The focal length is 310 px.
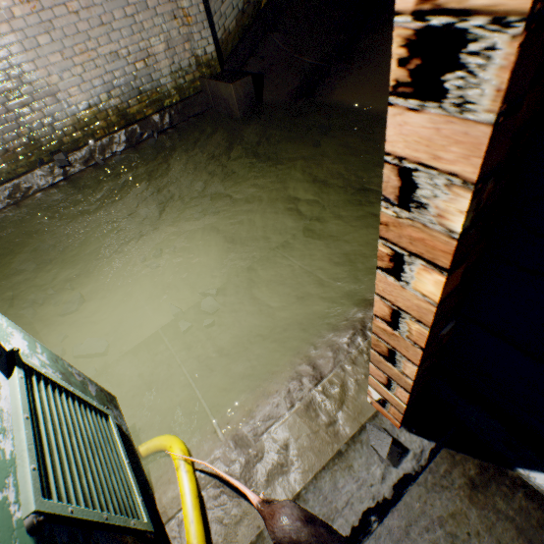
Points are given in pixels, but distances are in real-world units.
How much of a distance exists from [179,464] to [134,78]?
15.5 ft

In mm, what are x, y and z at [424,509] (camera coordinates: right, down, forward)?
(613, 951, 1290)

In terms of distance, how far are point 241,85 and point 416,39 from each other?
4.42m

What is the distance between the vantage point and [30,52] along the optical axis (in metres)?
3.48

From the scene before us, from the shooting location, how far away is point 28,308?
125 inches

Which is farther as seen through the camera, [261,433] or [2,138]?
[2,138]

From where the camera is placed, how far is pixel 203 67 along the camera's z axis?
451cm

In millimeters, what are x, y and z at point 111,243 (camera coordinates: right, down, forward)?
(-1902, -345, 3672)

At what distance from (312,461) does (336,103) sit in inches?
165

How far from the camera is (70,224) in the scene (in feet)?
12.8

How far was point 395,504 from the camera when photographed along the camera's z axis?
4.31ft

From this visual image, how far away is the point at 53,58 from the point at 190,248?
283 centimetres

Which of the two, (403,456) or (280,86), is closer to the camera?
(403,456)

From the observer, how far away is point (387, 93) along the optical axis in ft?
12.4

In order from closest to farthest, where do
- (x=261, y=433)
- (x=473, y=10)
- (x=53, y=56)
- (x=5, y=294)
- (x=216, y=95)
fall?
(x=473, y=10) < (x=261, y=433) < (x=5, y=294) < (x=53, y=56) < (x=216, y=95)

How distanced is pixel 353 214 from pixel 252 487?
241cm

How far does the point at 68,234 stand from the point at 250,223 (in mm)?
2287

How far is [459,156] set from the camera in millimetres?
523

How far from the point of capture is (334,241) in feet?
9.39

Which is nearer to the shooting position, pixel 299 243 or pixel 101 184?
pixel 299 243

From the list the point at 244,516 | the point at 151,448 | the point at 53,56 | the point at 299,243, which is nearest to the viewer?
the point at 244,516

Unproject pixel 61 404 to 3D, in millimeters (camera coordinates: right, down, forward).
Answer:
(-804, 503, 1186)

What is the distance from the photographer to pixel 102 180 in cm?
422
